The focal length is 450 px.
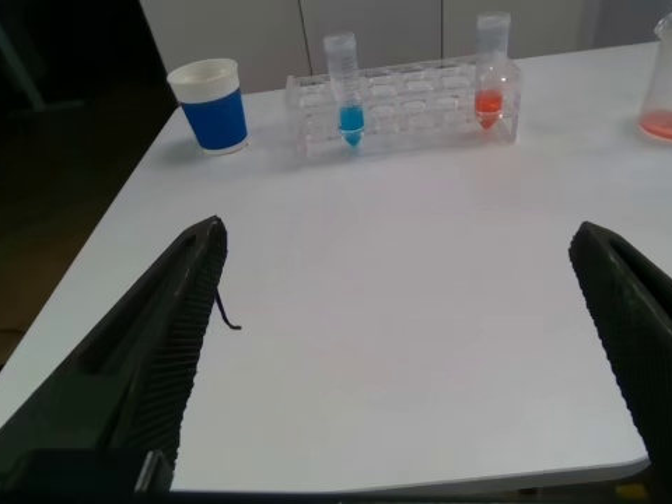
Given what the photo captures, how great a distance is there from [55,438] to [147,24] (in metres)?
1.335

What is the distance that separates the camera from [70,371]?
0.076 m

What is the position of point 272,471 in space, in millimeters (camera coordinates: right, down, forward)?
(-35, 121, 251)

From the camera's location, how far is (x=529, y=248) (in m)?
0.348

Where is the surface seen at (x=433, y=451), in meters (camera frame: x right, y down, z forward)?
(0.054, 0.109, 0.245)

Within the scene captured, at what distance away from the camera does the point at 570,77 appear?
573mm

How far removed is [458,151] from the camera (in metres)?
0.471

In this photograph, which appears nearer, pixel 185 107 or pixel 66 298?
pixel 66 298

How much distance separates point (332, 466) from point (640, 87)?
0.566 meters

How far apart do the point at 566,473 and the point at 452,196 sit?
0.820ft

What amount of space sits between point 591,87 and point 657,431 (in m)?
0.583

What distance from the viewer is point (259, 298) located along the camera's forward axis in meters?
0.351

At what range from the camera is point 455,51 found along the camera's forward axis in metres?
1.318

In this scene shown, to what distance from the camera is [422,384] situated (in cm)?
27.6

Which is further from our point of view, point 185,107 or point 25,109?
point 25,109

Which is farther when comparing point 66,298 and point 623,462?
point 66,298

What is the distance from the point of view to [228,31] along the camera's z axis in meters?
1.237

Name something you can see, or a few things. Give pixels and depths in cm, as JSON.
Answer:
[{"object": "blue tube", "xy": [345, 97], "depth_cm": 46.5}, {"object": "red tube", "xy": [490, 77], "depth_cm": 44.6}]
